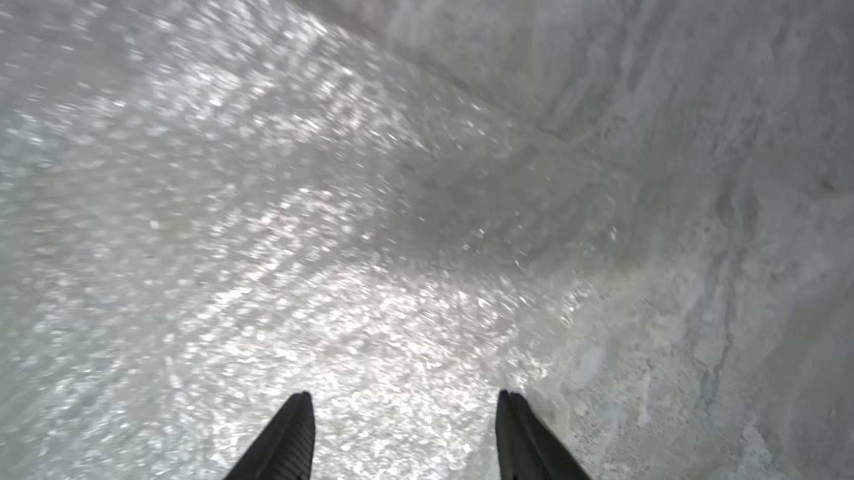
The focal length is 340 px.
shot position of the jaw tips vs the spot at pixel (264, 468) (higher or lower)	Higher
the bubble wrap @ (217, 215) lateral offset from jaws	Left by 0.088 m
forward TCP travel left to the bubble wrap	0.088 m
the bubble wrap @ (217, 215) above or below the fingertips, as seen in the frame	Above
